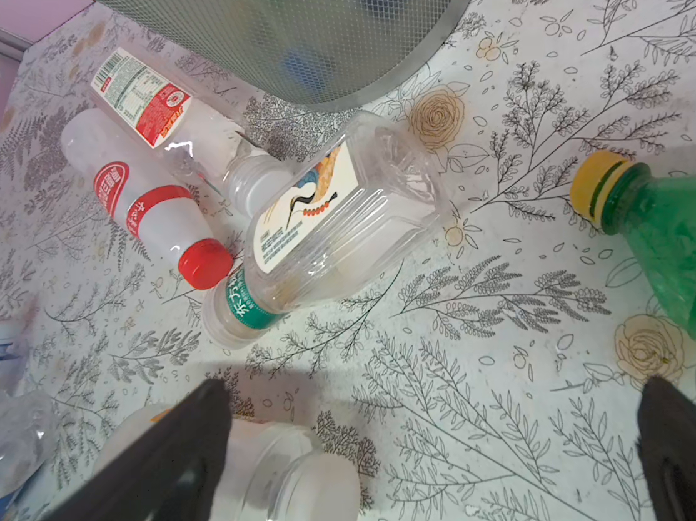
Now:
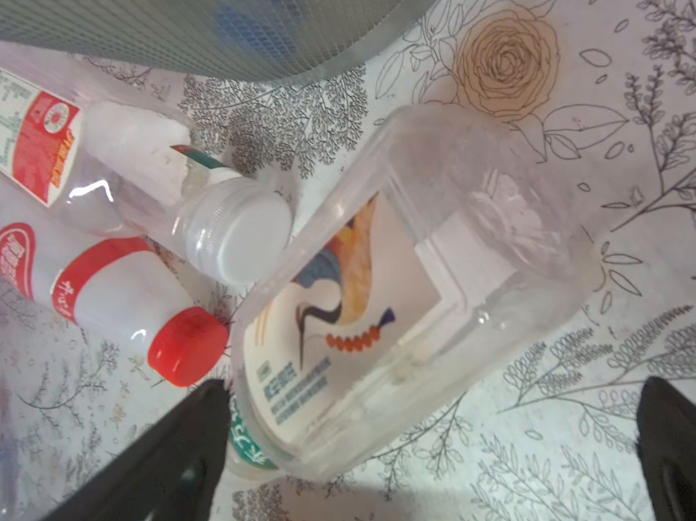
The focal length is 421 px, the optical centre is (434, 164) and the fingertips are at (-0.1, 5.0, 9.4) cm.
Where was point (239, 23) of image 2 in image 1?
[298, 64]
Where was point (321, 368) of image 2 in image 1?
[296, 227]
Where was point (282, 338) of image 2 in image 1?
[280, 216]
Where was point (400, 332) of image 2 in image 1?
[338, 201]
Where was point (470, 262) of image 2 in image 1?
[378, 176]
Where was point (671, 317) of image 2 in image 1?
[490, 261]
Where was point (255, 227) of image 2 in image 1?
[273, 185]
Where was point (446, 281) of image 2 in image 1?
[365, 179]
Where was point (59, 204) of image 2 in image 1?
[160, 148]
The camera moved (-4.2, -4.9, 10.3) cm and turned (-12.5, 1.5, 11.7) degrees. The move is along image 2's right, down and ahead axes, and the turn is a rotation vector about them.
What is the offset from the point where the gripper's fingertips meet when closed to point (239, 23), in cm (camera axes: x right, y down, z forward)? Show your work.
Same point in image 1: (298, 64)
Lens distortion: small, but non-square pixels can throw off triangulation
Estimated depth ~ 12.5 cm
Right of the camera ~ -5.8 cm
Down from the camera ~ -3.9 cm
Offset = (right, down, depth) - fingertips = (-5.8, -3.9, 12.5) - (-0.1, 5.0, 9.4) = (-5.7, -8.9, 3.1) cm
Between the fingers? no
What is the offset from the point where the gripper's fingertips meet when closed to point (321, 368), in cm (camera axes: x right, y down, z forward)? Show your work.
Same point in image 1: (296, 227)
Lens distortion: small
Without the rotation = (296, 227) rotated by (12.5, -1.5, -11.7) degrees = (292, 163)
Disparity in y = 163 - 368 = -205 px
Pixels from centre = 163 - 164 = -1 px
Depth = (focal length * move down - pixels from centre * move ahead) / disparity = (421 * (-4.9) - (-1) * 10.3) / (-205) = (-2062.9 - (-10.3)) / (-205) = -2052.6 / (-205) = 10.0 cm
Right of the camera ~ -2.7 cm
Down from the camera ~ 4.5 cm
Offset = (right, down, depth) - fingertips = (-2.7, 4.5, 10.0) - (-0.1, 5.0, 9.4) = (-2.6, -0.5, 0.6) cm
Between the fingers? maybe
